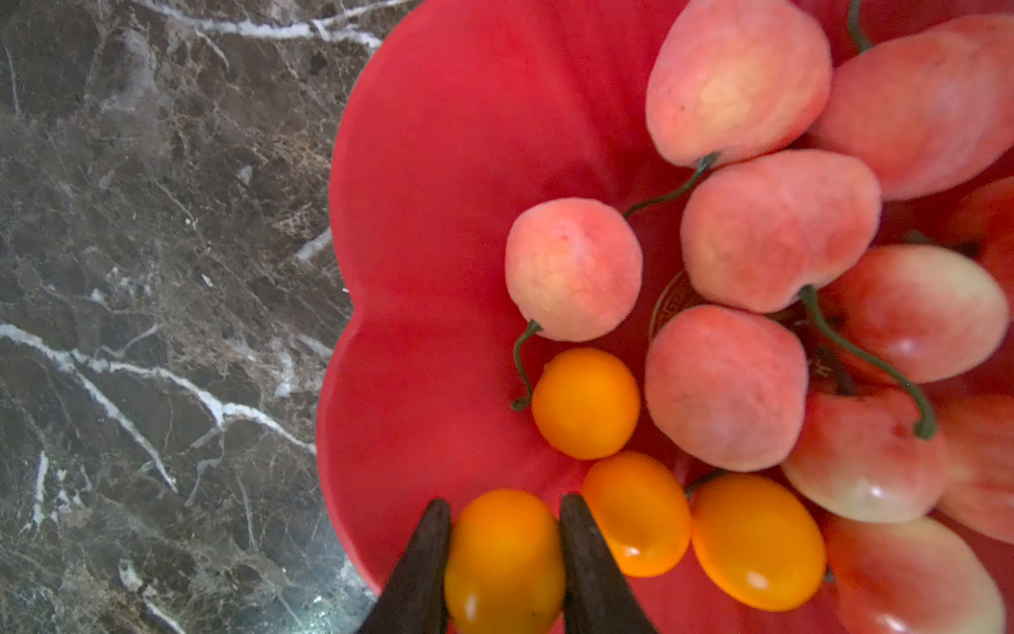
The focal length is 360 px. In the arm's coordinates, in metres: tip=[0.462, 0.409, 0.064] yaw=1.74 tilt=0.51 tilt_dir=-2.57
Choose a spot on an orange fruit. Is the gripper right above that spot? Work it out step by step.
Orange fruit: at (505, 560)
Going straight down, the gripper lands at: (507, 518)
Offset right in the image ≈ 0.003 m
Offset up in the image ≈ -0.001 m
Image right, in the arm's axes = (cos(yaw), sin(yaw)) = (cos(1.74), sin(1.74)) = (-0.168, 0.986)
Image up, in the arm's axes = (-sin(yaw), cos(yaw)) = (-0.986, -0.168)
Move = offset right · image right + offset up · image up = 0.003 · (-0.168, 0.986) + (-0.001) · (-0.986, -0.168) = (0.000, 0.003) m
Target = tip + move = (0.462, 0.409) + (0.000, 0.003) = (0.462, 0.412) m
Length of the move = √(0.000² + 0.003²) = 0.003 m
Lined up (within 0.02 m)? 0.003 < 0.02, so yes
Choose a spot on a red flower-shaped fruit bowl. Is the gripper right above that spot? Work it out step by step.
Red flower-shaped fruit bowl: at (438, 165)
Going straight down, the gripper lands at: (507, 518)
Offset right in the image ≈ -0.023 m
Offset up in the image ≈ 0.091 m
Image right, in the arm's axes = (cos(yaw), sin(yaw)) = (cos(1.74), sin(1.74)) = (-0.168, 0.986)
Image up, in the arm's axes = (-sin(yaw), cos(yaw)) = (-0.986, -0.168)
Move = offset right · image right + offset up · image up = -0.023 · (-0.168, 0.986) + 0.091 · (-0.986, -0.168) = (-0.086, -0.038) m
Target = tip + move = (0.462, 0.409) + (-0.086, -0.038) = (0.376, 0.371) m
Length of the move = √((-0.086)² + (-0.038)²) = 0.094 m
Lined up (within 0.02 m)? 0.094 ≥ 0.02, so no
